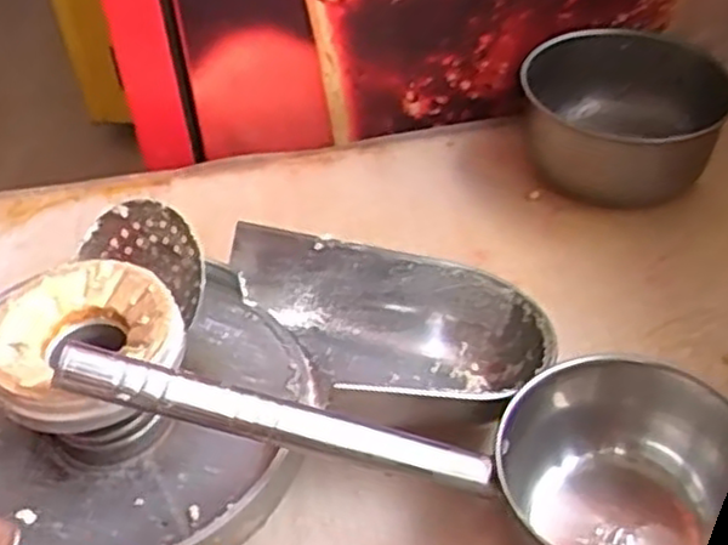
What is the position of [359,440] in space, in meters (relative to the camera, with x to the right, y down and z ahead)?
(-0.002, 0.090, 0.455)

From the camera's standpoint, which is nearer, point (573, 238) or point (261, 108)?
point (573, 238)

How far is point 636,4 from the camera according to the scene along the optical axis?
803mm

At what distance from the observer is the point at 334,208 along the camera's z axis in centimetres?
77.3

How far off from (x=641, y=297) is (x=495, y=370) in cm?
15.2

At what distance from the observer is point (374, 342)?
0.607m

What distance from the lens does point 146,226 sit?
0.585m

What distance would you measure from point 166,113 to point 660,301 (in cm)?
49.0

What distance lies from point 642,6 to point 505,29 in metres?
0.138

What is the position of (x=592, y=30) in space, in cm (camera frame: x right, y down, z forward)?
(21.3, -22.5, 78.6)

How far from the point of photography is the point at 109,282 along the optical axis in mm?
504

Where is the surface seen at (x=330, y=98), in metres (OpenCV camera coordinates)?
(-0.033, -0.171, 0.833)

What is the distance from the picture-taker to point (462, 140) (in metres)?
0.821

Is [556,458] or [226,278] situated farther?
[226,278]

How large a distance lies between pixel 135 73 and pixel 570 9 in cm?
41.7

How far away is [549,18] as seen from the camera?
2.603ft

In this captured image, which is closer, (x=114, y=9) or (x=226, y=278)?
(x=226, y=278)

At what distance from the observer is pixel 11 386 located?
0.447 metres

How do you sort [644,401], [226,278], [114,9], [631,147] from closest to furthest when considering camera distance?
[644,401] < [226,278] < [631,147] < [114,9]

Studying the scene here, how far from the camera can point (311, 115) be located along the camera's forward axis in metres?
0.840

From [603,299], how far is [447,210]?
16.0 centimetres

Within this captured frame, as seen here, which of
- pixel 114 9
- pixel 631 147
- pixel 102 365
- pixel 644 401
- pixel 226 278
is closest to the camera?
pixel 102 365

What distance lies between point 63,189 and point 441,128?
36.5 cm
